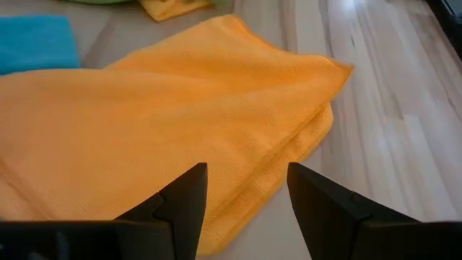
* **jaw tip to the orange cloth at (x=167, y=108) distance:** 12.6 cm
